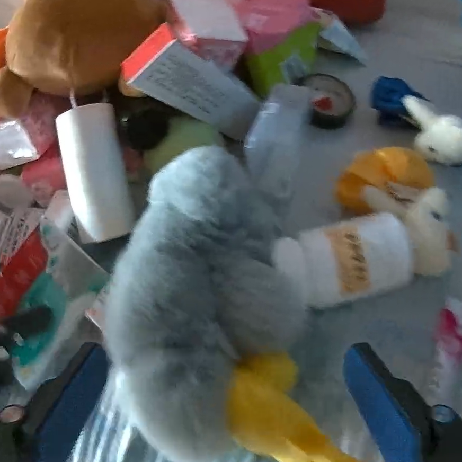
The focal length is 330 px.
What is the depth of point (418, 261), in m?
0.167
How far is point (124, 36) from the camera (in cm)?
17.5
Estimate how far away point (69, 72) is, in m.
0.173
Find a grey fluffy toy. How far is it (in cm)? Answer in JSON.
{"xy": [159, 347], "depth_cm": 12.5}
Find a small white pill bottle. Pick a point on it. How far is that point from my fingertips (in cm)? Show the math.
Where the fingertips would meet: pixel (231, 340), depth ≈ 12.9 cm
Small white pill bottle: pixel (354, 259), depth ≈ 16.3 cm
Ahead = object depth - fingertip depth = 16.3 - 12.9 = 3.4 cm
Right of the fingertips ≈ 6.5 cm
Down from the fingertips ≈ -3.2 cm
Straight-line distance = √(ahead² + right² + down²) = √(3.4² + 6.5² + (-3.2)²) = 8.0 cm
